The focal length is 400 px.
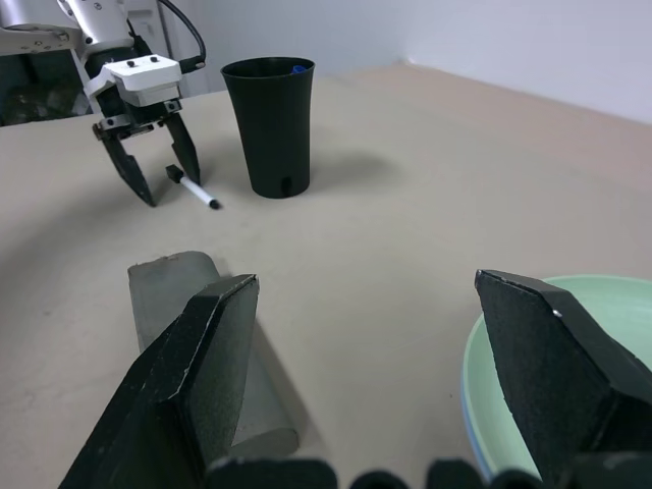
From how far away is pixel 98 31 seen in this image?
0.336 meters

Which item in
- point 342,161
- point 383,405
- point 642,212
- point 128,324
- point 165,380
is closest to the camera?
point 165,380

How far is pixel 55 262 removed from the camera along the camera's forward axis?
0.315 m

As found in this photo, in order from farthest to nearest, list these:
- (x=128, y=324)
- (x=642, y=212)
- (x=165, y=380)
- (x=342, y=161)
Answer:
(x=342, y=161) → (x=642, y=212) → (x=128, y=324) → (x=165, y=380)

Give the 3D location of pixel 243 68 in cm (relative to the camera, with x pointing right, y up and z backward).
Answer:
(-6.8, 15.6, -35.3)

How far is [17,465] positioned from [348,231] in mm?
245

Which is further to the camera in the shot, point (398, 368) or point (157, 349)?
point (398, 368)

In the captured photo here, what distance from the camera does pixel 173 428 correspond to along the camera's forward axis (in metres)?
0.061

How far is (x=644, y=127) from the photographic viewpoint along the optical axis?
49.3 centimetres

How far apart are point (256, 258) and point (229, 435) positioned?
22.8 cm

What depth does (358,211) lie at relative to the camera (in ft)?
1.157

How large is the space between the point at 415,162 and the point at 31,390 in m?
0.375

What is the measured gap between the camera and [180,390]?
0.197 ft

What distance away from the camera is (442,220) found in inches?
13.18

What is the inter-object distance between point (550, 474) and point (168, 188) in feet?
1.303

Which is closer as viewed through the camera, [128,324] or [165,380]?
[165,380]

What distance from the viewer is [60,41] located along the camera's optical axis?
1.083ft

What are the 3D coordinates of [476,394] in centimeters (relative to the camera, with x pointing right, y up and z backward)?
(6.5, -6.3, -16.7)

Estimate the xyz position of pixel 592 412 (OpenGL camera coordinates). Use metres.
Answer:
(0.042, -0.026, -0.061)

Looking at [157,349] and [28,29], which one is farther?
[28,29]

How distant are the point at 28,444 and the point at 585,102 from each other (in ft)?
2.377

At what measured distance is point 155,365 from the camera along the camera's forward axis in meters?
0.066

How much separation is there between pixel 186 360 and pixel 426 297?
0.214m
